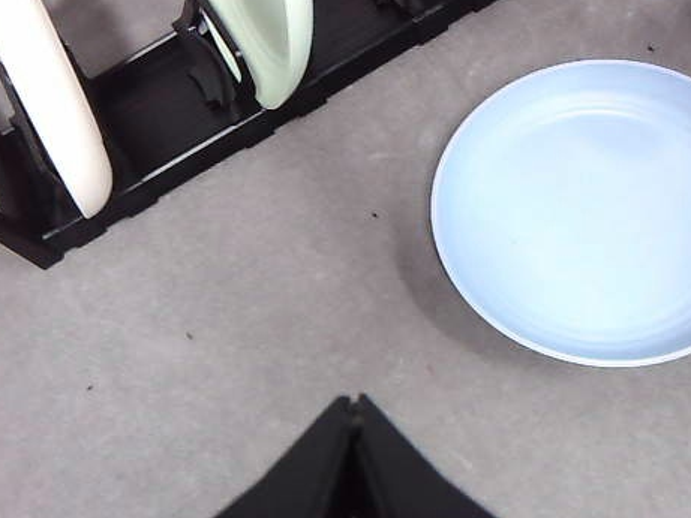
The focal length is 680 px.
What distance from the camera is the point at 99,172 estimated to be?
0.405 m

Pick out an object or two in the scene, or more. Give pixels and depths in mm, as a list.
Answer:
- plate (609,213): 421 mm

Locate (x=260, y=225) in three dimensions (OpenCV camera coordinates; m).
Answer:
(-0.059, -0.023, 0.469)

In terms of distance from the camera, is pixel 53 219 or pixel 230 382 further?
pixel 53 219

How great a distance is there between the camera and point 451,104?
1.568ft

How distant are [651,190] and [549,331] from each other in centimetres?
11.2

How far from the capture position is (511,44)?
0.488m

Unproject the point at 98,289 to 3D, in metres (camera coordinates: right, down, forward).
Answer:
(-0.171, 0.021, 0.473)

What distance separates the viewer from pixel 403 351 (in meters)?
0.416

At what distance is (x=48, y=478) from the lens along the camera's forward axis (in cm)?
42.6

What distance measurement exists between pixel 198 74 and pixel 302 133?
0.091 metres

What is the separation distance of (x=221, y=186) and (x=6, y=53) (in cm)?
17.8

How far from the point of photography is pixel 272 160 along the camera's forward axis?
48.8cm

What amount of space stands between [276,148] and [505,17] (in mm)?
191

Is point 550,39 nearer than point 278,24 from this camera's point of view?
No

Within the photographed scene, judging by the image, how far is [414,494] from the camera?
0.090 meters

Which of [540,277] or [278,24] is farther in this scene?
[278,24]

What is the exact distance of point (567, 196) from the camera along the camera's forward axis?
0.431m
